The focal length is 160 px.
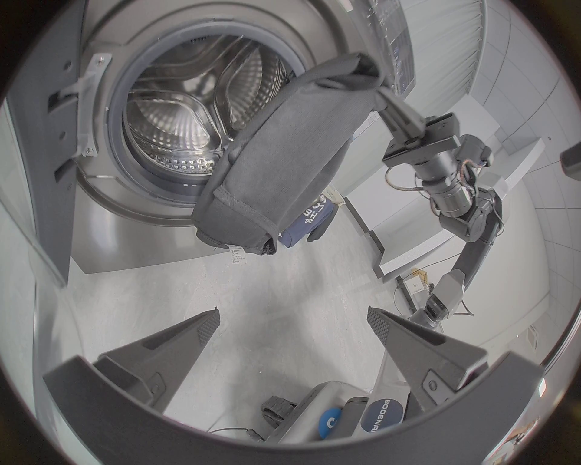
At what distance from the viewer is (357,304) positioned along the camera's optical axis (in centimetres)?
112.2

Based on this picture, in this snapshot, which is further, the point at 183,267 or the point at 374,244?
the point at 374,244

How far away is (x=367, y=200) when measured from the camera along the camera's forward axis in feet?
7.49

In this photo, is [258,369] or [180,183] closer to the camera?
[180,183]

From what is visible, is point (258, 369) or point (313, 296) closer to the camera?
point (258, 369)

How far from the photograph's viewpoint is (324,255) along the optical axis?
46.53 inches

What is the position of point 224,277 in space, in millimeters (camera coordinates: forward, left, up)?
(574, 259, -177)

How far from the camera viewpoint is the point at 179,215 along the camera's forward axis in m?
0.31

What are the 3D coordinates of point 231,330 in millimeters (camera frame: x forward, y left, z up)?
(478, 205, -346)

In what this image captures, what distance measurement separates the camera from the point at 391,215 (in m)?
2.14

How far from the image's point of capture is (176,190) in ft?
0.88

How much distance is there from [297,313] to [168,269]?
588 mm

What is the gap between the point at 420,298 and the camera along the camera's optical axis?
2019 mm

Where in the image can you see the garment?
(285, 152)

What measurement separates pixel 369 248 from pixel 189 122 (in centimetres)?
243.1

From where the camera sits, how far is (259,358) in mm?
473

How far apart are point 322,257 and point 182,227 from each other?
38.71 inches

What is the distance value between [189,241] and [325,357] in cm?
79.7
